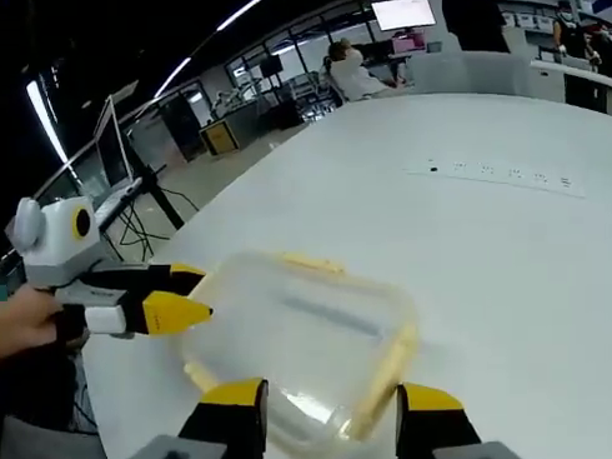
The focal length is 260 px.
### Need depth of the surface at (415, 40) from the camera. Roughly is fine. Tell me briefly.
The surface at (415, 40) sits 7 feet from the camera.

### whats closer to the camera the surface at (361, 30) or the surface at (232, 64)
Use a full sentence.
The surface at (361, 30) and the surface at (232, 64) differ in depth, and the closer of them is the surface at (361, 30).

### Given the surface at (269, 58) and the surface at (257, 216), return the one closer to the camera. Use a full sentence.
Weighing the surface at (269, 58) against the surface at (257, 216) for camera distance, the nearer is the surface at (257, 216).

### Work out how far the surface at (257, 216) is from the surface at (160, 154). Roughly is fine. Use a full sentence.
A straight line from the surface at (257, 216) to the surface at (160, 154) would be 19 feet long.

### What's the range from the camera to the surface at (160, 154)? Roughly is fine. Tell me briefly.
The depth of the surface at (160, 154) is 16 feet.

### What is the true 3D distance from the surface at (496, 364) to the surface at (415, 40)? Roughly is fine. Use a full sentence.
The distance from the surface at (496, 364) to the surface at (415, 40) is 10 feet.

